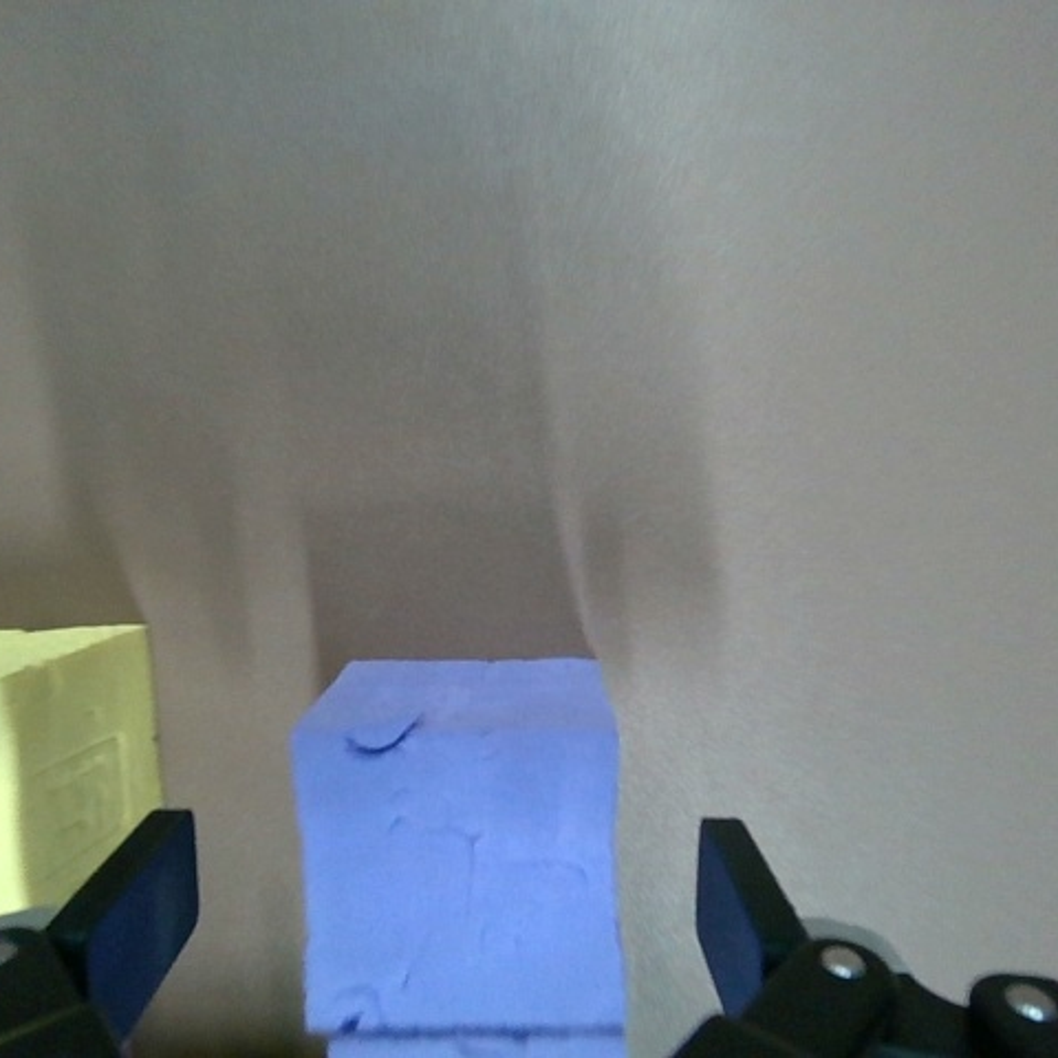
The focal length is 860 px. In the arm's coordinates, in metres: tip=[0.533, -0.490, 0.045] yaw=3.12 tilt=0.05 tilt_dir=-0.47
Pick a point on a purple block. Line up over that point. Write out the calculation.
Purple block: pixel (455, 781)
Where the gripper would land: (449, 861)
Offset right in the picture ≈ 0.005 m
Offset up in the picture ≈ 0.023 m
Picture right, in the arm's axes = (cos(yaw), sin(yaw)) = (cos(3.12), sin(3.12)) = (-1.000, 0.022)
Picture up, in the arm's axes = (-sin(yaw), cos(yaw)) = (-0.022, -1.000)
Move = offset right × picture right + offset up × picture up = 0.005 × (-1.000, 0.022) + 0.023 × (-0.022, -1.000) = (-0.006, -0.023) m
Target = tip + move = (0.533, -0.490) + (-0.006, -0.023) = (0.527, -0.513) m
Distance to move = √((-0.006)² + (-0.023)²) = 0.024 m
Lined up before the move (within 0.02 m)? 0.024 ≥ 0.02, so no
